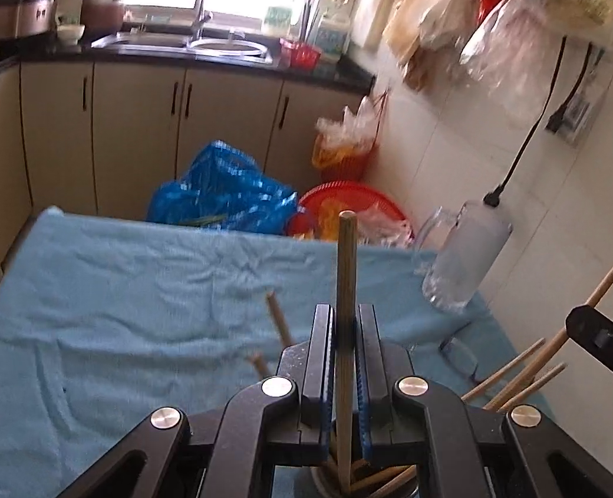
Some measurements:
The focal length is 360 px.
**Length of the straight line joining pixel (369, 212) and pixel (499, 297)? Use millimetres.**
418 mm.

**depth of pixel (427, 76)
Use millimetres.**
896 mm.

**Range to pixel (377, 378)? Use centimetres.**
8.4 cm.

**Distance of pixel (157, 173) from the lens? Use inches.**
53.4 in.

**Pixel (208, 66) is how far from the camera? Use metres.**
1.142 m.

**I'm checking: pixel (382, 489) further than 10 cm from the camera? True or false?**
True.

